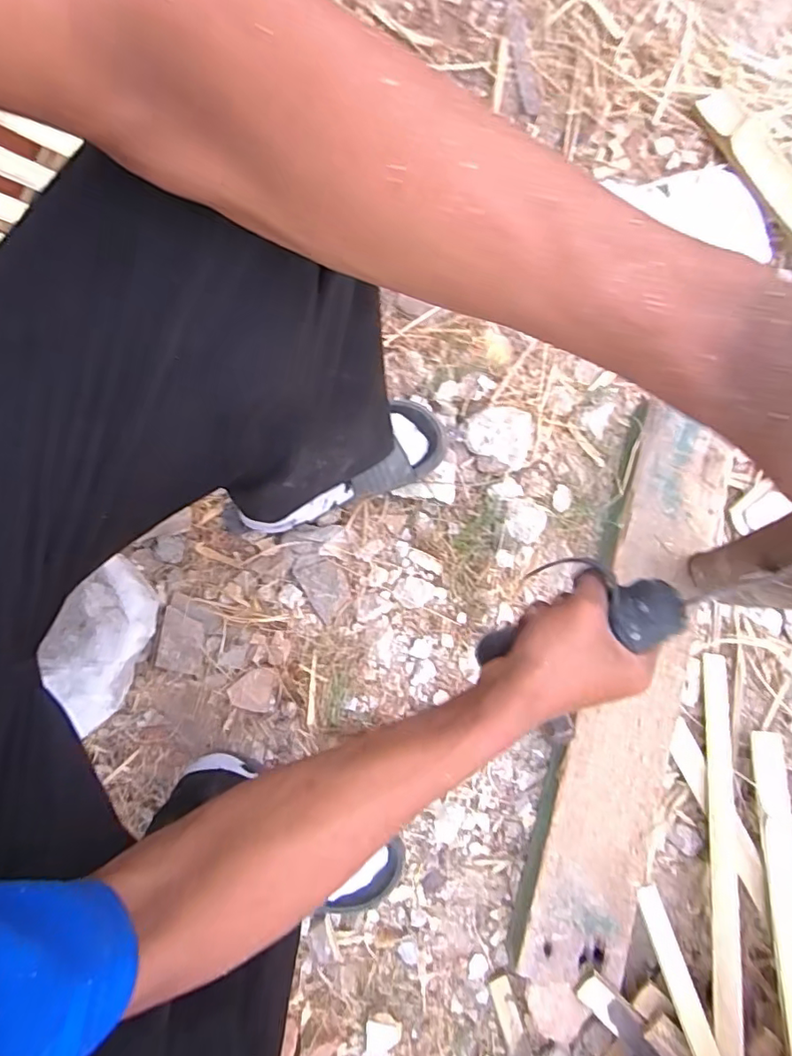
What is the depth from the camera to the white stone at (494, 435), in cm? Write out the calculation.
Edges: (463, 439), (533, 439)
Real size across the line of sight ~ 8.7 cm
Size in the image = 533 - 463 = 70 px
Focal length ~ 540 px
Depth = focal length * real size / size in the image = 540 * 8.7 / 70 = 67.1 cm
